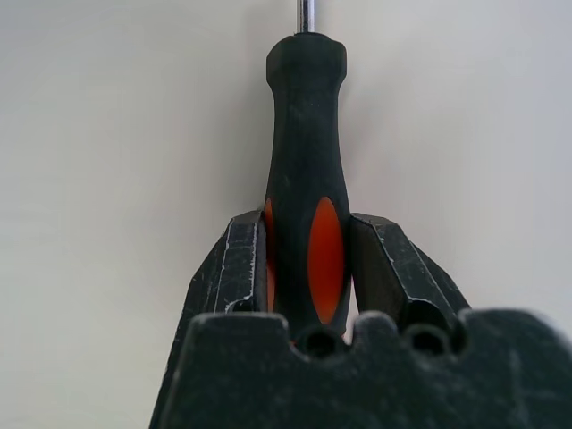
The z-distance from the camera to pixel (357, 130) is 11 cm.
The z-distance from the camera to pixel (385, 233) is 8 cm.
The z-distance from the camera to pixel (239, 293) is 6 cm.
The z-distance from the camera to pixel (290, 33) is 10 cm.
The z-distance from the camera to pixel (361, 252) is 9 cm.
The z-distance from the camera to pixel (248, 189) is 10 cm.
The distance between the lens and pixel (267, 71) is 10 cm.
